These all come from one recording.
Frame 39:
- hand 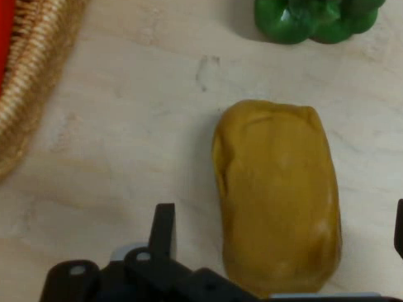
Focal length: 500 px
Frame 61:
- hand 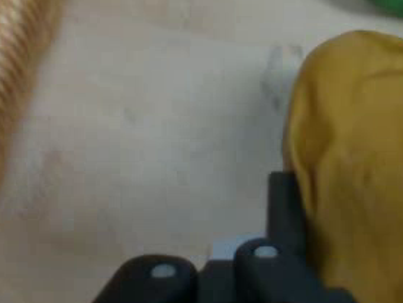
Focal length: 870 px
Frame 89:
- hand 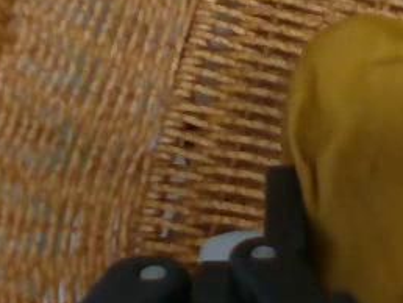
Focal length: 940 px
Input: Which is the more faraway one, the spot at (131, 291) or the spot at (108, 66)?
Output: the spot at (108, 66)
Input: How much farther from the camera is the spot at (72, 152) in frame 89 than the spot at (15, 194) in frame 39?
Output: 1.5 inches
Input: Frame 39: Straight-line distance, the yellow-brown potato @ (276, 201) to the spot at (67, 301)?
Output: ~4.3 inches
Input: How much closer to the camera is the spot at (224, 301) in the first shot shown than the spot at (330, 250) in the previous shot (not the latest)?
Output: 2.6 inches
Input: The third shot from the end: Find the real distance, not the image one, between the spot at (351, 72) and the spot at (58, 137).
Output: ~6.3 inches
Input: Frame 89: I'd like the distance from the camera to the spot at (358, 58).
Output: ~7.1 inches
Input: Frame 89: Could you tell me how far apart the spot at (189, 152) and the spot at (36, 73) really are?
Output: ~2.1 inches
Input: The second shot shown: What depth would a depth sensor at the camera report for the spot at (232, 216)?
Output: ~10.5 inches
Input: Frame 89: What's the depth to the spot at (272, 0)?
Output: ~11.9 inches
